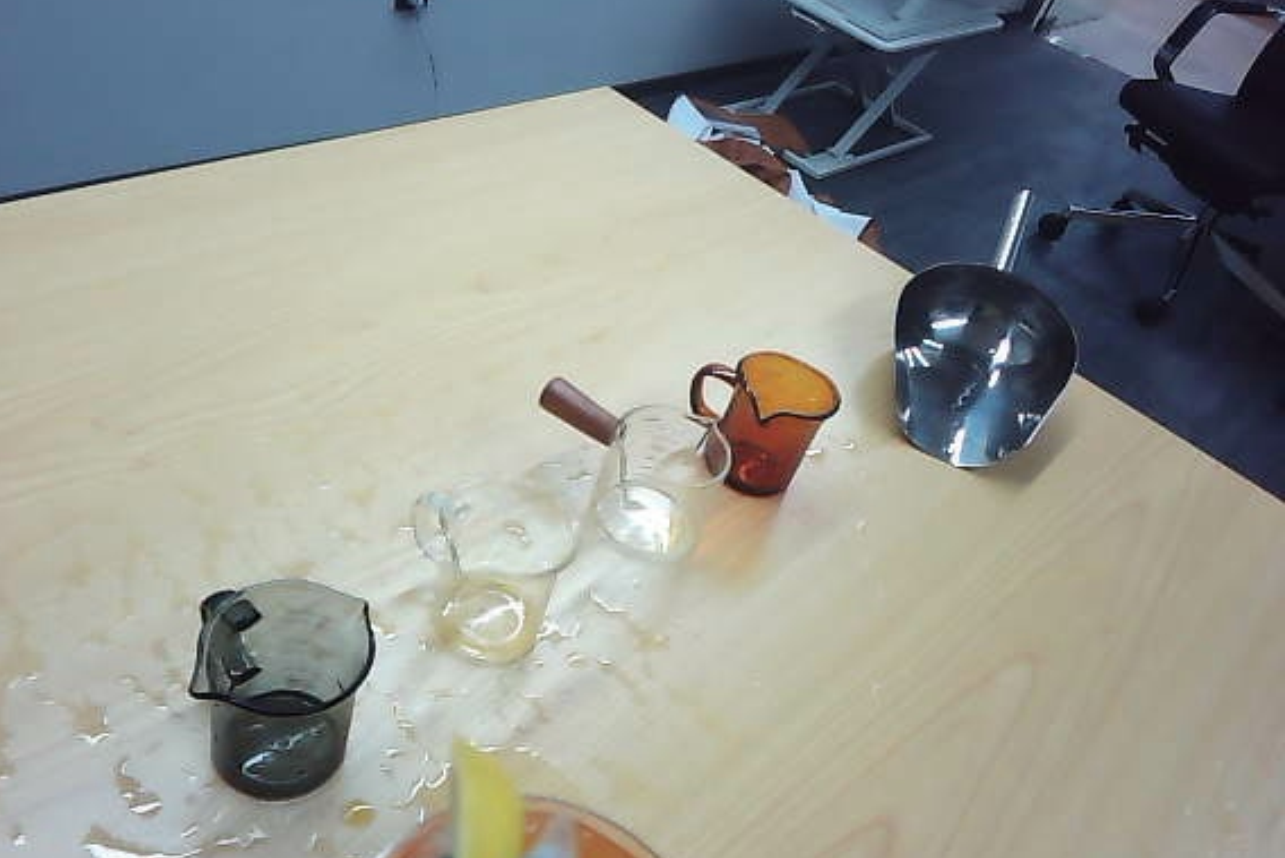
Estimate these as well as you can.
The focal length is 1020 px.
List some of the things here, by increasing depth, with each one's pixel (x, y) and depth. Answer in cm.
clear glass pitcher: [281, 666]; 40.7 cm
clear glass pitcher: [501, 548]; 50.3 cm
amber glass pitcher: [779, 401]; 54.8 cm
glass cup with wooden handle: [661, 469]; 57.5 cm
metal scoop: [982, 358]; 71.0 cm
black office chair: [1227, 150]; 245.6 cm
brown bag: [777, 132]; 296.5 cm

